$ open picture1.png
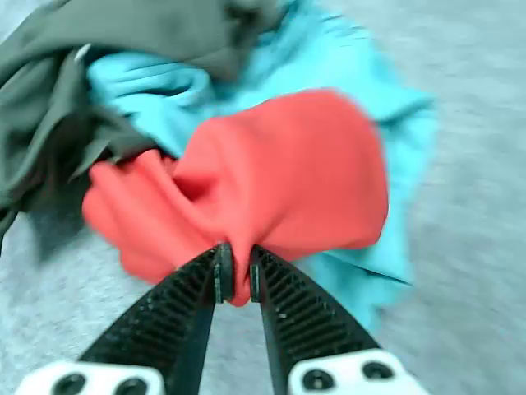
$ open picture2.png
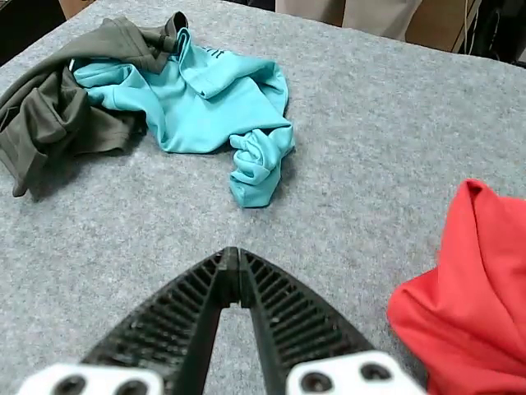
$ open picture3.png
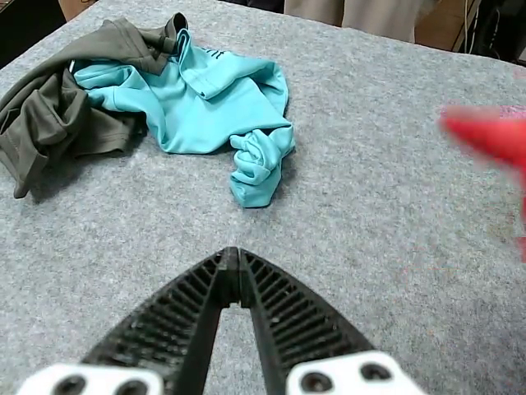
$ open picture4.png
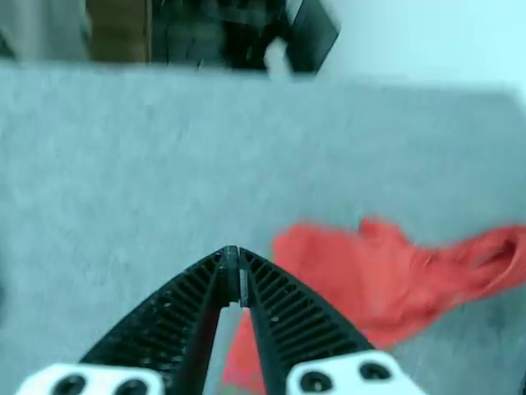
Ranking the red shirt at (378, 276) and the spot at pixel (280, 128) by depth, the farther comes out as the spot at pixel (280, 128).
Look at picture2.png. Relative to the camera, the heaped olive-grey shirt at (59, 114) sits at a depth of 14 in.
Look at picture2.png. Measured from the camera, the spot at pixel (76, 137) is 15 in away.
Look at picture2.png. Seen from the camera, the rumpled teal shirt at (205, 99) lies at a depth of 16 in.
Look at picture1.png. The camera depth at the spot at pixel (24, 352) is 10 in.
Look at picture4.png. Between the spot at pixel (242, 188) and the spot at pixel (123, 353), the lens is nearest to the spot at pixel (123, 353).
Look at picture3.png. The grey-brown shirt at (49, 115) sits 13 in from the camera.
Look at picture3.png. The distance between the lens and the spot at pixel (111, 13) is 22 in.
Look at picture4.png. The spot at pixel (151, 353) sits 3 in from the camera.
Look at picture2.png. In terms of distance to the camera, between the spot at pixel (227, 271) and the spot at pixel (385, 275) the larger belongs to the spot at pixel (385, 275).
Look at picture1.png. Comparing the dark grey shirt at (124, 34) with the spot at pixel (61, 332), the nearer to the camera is the dark grey shirt at (124, 34).
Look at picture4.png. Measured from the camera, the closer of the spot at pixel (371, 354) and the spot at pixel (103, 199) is the spot at pixel (371, 354).
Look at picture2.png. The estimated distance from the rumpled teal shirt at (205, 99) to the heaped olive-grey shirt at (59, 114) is 6 in.
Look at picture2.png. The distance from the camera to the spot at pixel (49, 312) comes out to 11 in.
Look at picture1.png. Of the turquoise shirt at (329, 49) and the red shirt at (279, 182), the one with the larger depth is the turquoise shirt.
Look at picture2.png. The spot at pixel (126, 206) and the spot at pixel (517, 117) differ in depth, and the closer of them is the spot at pixel (126, 206).
